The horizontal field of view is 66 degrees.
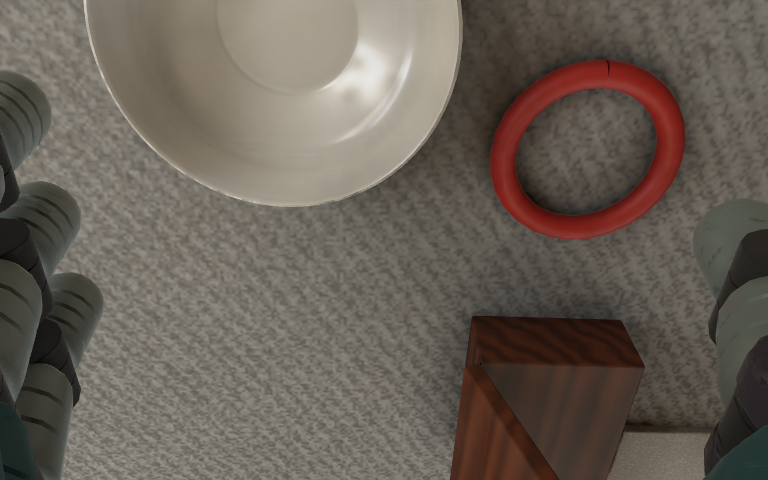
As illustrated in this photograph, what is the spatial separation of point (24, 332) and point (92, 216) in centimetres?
27.3

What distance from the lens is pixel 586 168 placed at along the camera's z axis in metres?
0.374

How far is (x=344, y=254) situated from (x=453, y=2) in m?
0.189

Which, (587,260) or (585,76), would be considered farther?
(587,260)

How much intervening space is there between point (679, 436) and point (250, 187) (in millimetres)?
401

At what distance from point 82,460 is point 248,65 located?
397 mm

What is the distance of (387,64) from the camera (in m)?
0.328

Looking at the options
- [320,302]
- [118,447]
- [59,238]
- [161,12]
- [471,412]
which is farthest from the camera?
[118,447]

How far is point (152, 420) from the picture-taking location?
0.498 metres

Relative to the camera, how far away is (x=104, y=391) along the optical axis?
48.1 centimetres

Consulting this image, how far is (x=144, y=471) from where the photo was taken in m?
0.533

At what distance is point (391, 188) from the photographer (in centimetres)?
38.3

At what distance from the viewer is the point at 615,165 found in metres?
0.373

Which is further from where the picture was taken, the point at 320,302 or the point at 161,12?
the point at 320,302

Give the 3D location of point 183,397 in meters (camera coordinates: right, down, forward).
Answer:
(-0.163, 0.128, 0.484)

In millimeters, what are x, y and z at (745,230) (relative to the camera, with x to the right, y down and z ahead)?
(109, -3, 180)

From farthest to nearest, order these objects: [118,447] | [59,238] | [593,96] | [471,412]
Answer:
[118,447] > [471,412] > [593,96] > [59,238]

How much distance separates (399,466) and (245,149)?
323 mm

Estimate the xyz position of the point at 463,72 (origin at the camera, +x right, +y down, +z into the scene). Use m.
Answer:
(0.046, -0.097, 0.344)

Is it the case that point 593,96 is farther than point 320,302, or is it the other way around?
point 320,302

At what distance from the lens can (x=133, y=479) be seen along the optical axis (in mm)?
539

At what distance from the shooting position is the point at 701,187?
0.380 meters

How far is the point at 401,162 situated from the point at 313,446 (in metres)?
0.301
